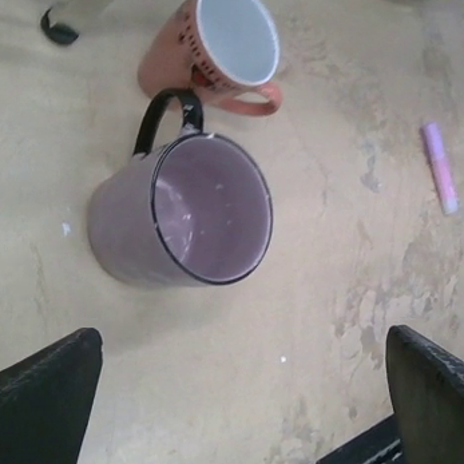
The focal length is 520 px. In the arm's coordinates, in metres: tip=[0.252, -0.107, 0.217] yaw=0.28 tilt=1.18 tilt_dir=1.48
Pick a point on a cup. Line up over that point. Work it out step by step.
Cup: at (201, 51)
Spot straight below the gripper: (10, 346)
Offset right in the image ≈ 0.064 m
Offset up in the image ≈ 0.174 m
Image right, in the arm's axes = (cos(yaw), sin(yaw)) = (cos(0.28), sin(0.28)) = (0.961, 0.276)
Image up, in the arm's axes = (-sin(yaw), cos(yaw)) = (-0.276, 0.961)
Move = offset right · image right + offset up · image up = 0.064 · (0.961, 0.276) + 0.174 · (-0.276, 0.961) = (0.013, 0.185) m
New position = tip + move = (0.252, -0.107) + (0.013, 0.185) = (0.265, 0.078) m
Length of the move = √(0.013² + 0.185²) = 0.185 m
Lined up before moving (within 0.02 m)? 0.185 ≥ 0.02, so no
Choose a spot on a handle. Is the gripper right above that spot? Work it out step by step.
Handle: at (191, 107)
Spot straight below the gripper: (10, 346)
Offset right in the image ≈ 0.063 m
Offset up in the image ≈ 0.140 m
Image right, in the arm's axes = (cos(yaw), sin(yaw)) = (cos(0.28), sin(0.28)) = (0.961, 0.276)
Image up, in the arm's axes = (-sin(yaw), cos(yaw)) = (-0.276, 0.961)
Move = offset right · image right + offset up · image up = 0.063 · (0.961, 0.276) + 0.140 · (-0.276, 0.961) = (0.022, 0.152) m
New position = tip + move = (0.252, -0.107) + (0.022, 0.152) = (0.274, 0.045) m
Length of the move = √(0.022² + 0.152²) = 0.154 m
Lined up (within 0.02 m)? 0.154 ≥ 0.02, so no
